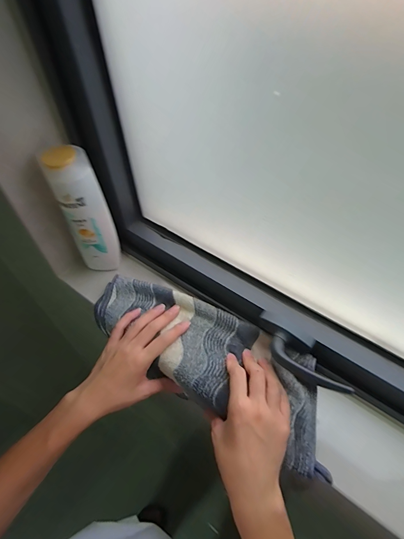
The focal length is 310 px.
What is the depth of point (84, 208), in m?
0.44
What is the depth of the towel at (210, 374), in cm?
43.5
